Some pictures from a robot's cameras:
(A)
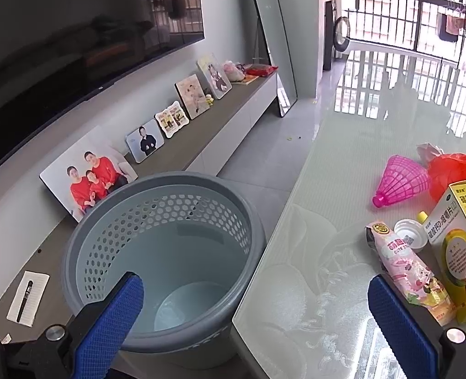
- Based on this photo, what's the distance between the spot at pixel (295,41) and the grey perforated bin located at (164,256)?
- 214.3 cm
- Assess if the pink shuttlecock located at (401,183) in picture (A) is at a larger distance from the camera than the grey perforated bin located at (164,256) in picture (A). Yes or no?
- No
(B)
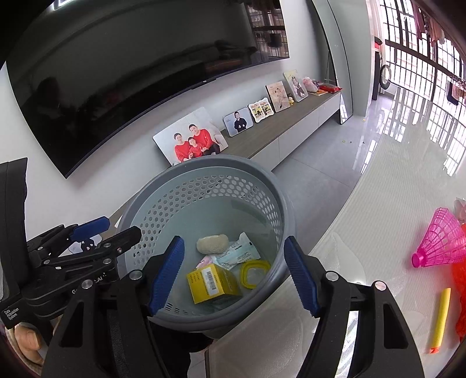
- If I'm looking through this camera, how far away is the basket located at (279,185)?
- 22.3 cm
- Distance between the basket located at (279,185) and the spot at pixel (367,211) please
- 11.4 cm
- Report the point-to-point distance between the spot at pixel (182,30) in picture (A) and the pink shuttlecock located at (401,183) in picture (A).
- 120.0 cm
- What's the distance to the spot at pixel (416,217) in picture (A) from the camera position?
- 26.0 cm
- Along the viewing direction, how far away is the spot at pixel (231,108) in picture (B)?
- 94.9 cm
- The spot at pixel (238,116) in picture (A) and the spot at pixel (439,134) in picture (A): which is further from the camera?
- The spot at pixel (238,116) in picture (A)
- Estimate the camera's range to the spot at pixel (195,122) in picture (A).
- 127.7 cm
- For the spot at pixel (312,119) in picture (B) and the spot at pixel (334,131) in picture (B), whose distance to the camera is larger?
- The spot at pixel (334,131) in picture (B)
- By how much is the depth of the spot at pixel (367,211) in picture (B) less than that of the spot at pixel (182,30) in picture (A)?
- 97.9 cm
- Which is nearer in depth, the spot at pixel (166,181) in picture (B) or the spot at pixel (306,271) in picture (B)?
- The spot at pixel (306,271) in picture (B)
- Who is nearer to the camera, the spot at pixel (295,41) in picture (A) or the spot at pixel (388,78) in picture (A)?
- The spot at pixel (388,78) in picture (A)
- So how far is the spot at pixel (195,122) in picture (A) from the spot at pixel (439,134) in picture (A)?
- 105.2 cm
